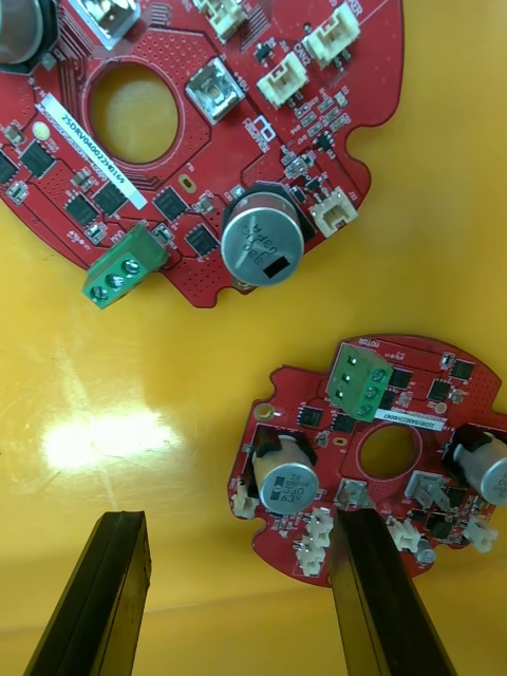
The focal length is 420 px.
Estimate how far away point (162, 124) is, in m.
0.092
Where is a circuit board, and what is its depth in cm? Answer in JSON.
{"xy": [52, 161], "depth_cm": 9.0}
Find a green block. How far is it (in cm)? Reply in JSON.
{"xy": [132, 259], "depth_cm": 8.5}
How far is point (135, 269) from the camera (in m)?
0.089
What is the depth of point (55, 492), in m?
0.135
